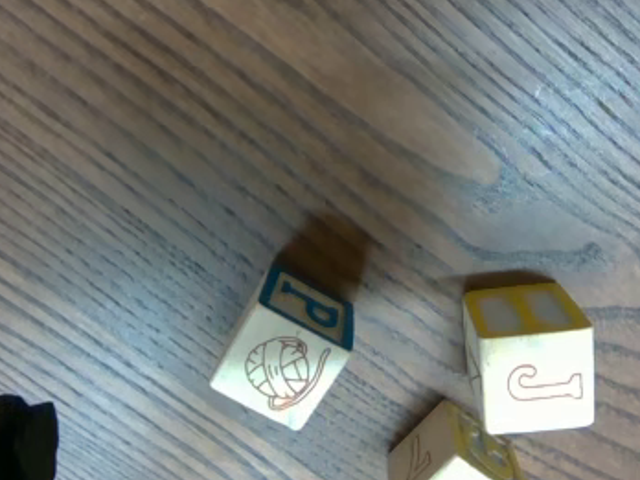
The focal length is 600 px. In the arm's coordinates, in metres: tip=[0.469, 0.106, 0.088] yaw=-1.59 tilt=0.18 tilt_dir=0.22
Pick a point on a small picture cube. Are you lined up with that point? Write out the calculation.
Small picture cube: pixel (291, 346)
Going straight down, the gripper lands at: (337, 247)
Gap right in the picture: about -0.012 m
Gap up in the picture: about -0.018 m
Picture right, in the arm's axes = (cos(yaw), sin(yaw)) = (cos(-1.59), sin(-1.59)) = (-0.019, -1.000)
Picture up, in the arm's axes = (-sin(yaw), cos(yaw)) = (1.000, -0.019)
Move = gap right * picture right + gap up * picture up = -0.012 * (-0.019, -1.000) + (-0.018) * (1.000, -0.019) = (-0.018, 0.012) m
New position = tip + move = (0.469, 0.106) + (-0.018, 0.012) = (0.451, 0.118) m
Distance to move = sqrt((-0.018)^2 + 0.012^2) = 0.022 m
Lined up (within 0.02 m)? 0.022 >= 0.02, so no
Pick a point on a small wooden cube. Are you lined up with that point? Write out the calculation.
Small wooden cube: pixel (528, 328)
Going straight down, the gripper lands at: (337, 247)
Gap right in the picture: about 0.052 m
Gap up in the picture: about -0.012 m
Picture right, in the arm's axes = (cos(yaw), sin(yaw)) = (cos(-1.59), sin(-1.59)) = (-0.019, -1.000)
Picture up, in the arm's axes = (-sin(yaw), cos(yaw)) = (1.000, -0.019)
Move = gap right * picture right + gap up * picture up = 0.052 * (-0.019, -1.000) + (-0.012) * (1.000, -0.019) = (-0.013, -0.052) m
New position = tip + move = (0.469, 0.106) + (-0.013, -0.052) = (0.456, 0.054) m
Distance to move = sqrt((-0.013)^2 + (-0.052)^2) = 0.054 m
Lined up (within 0.02 m)? 0.054 >= 0.02, so no
